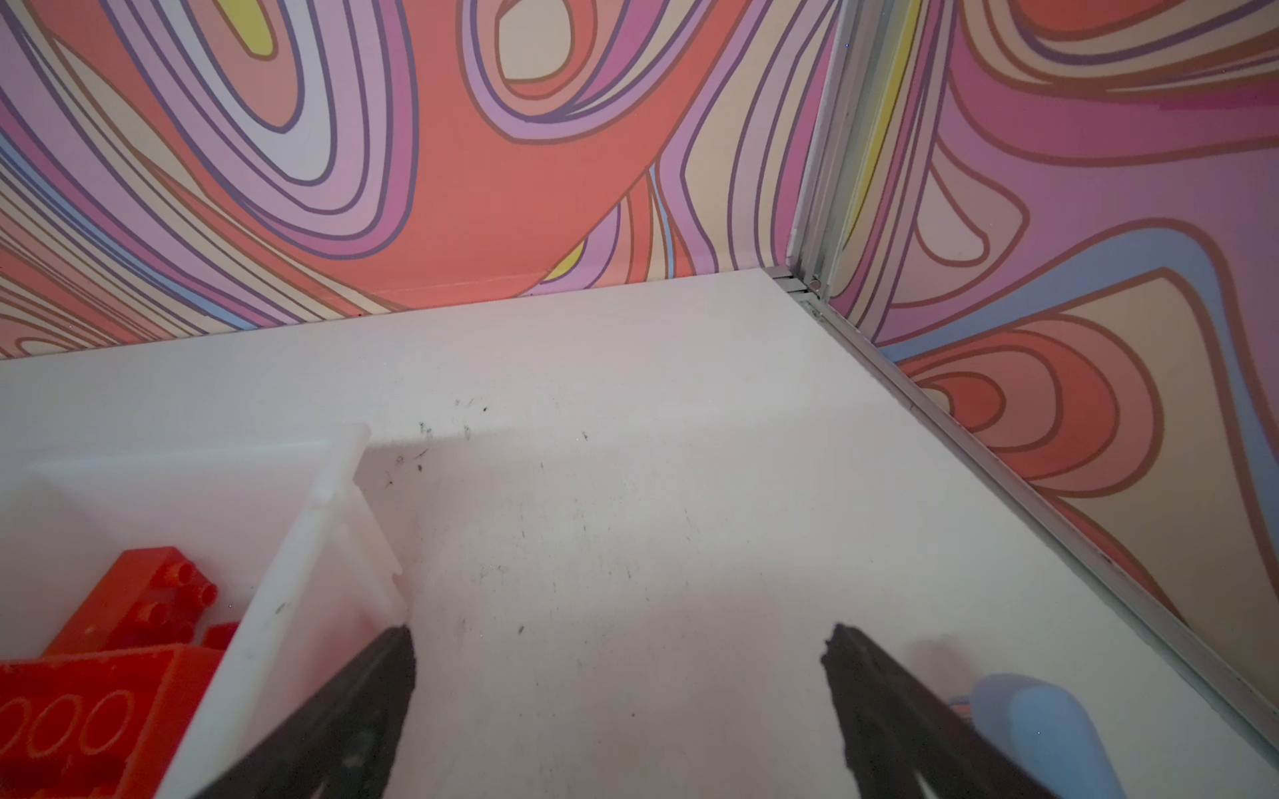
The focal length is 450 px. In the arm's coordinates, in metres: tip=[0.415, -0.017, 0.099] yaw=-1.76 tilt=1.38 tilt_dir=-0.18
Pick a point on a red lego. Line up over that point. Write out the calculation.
Red lego: at (144, 606)
Where the gripper would land: (619, 789)
Error right in the image ≈ -0.174 m
Error up in the image ≈ 0.044 m
Image right, in the arm's axes = (cos(yaw), sin(yaw)) = (cos(-1.76), sin(-1.76)) = (-0.188, -0.982)
Image up, in the arm's axes = (-sin(yaw), cos(yaw)) = (0.982, -0.188)
Move = error right × image right + error up × image up = -0.174 × (-0.188, -0.982) + 0.044 × (0.982, -0.188) = (0.076, 0.163) m
Goal = tip + move = (0.415, -0.017) + (0.076, 0.163) = (0.491, 0.146) m
Length of the move = √(0.076² + 0.163²) = 0.180 m
Lined up already (within 0.02 m)? 0.180 ≥ 0.02, so no
